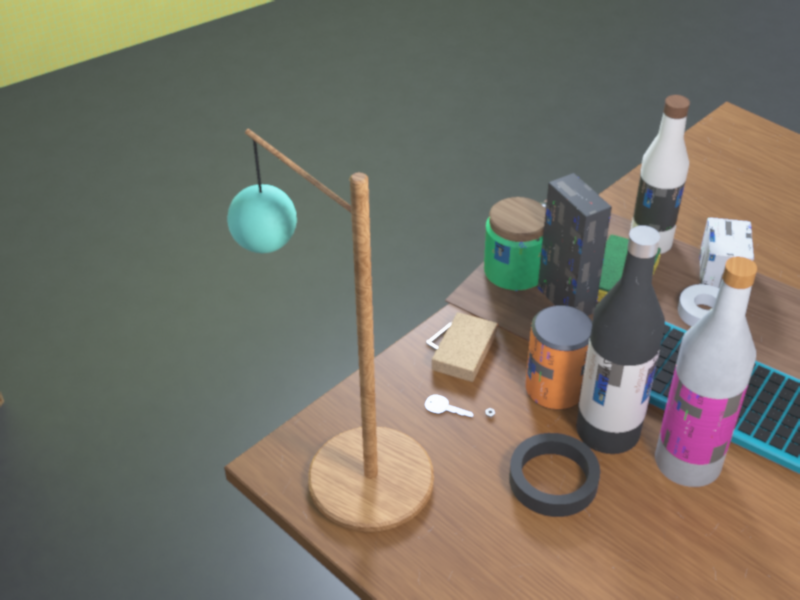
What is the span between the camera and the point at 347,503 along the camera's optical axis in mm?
1228

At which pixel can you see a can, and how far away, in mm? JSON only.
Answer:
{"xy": [557, 356], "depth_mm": 1276}

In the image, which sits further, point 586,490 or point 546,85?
point 546,85

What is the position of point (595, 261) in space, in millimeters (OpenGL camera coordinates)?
(245, 48, -1389)

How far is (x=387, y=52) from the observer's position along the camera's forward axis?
338.2cm

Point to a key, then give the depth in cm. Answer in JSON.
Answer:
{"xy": [442, 406], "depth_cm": 134.4}

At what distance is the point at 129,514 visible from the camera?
215.1cm

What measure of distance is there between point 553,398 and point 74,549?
1.163 m

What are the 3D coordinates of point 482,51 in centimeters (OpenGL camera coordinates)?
(25.2, 75.8, -338.2)

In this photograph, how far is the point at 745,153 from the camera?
1719mm

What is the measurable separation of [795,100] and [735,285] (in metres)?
2.316

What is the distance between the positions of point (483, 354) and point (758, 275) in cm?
41.4

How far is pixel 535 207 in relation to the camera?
146.2 centimetres

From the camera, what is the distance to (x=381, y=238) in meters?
2.746

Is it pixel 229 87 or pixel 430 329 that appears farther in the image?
pixel 229 87

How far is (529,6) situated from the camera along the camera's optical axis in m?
3.581

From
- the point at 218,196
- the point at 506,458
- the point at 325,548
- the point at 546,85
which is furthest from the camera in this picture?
the point at 546,85

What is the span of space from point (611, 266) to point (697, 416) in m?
0.351

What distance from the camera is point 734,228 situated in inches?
58.30
